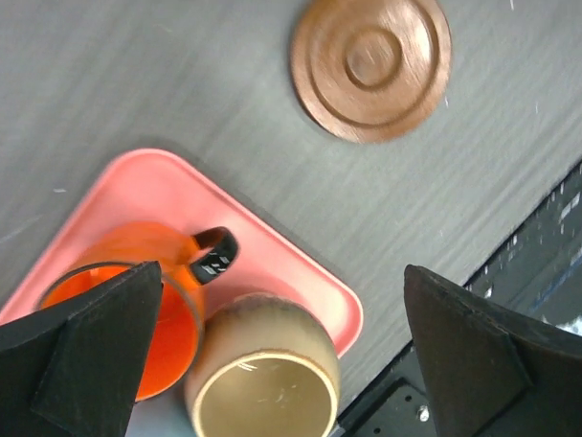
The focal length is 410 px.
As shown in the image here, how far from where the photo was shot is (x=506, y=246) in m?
0.338

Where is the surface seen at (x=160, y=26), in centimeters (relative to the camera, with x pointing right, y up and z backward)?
(-8.3, 12.2, -26.2)

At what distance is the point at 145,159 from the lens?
0.910ft

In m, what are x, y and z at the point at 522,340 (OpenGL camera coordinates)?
(0.043, -0.023, -0.077)

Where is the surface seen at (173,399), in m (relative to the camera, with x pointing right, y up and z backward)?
(-0.078, -0.120, -0.273)

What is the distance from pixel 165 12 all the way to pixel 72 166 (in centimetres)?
11.8

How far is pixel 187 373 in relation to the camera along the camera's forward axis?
0.829 ft

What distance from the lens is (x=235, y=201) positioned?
28.7 centimetres

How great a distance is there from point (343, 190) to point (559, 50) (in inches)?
7.37

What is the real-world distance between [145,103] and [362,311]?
8.58 inches

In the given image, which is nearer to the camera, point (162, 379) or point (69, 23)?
point (162, 379)

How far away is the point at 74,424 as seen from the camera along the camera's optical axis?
0.089 m

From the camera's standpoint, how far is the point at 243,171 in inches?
11.55

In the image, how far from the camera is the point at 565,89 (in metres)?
0.309

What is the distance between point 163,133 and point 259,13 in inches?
3.98

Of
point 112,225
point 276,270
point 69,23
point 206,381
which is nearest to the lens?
point 206,381

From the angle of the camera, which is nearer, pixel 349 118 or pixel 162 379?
pixel 162 379

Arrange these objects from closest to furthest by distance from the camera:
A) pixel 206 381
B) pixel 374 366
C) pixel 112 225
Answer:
1. pixel 206 381
2. pixel 112 225
3. pixel 374 366

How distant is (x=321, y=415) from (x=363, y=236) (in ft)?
0.430

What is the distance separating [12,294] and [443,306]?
306 mm

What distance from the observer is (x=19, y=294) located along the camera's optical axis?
0.285 metres

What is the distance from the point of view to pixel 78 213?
273 millimetres

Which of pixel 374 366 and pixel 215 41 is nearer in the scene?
pixel 215 41
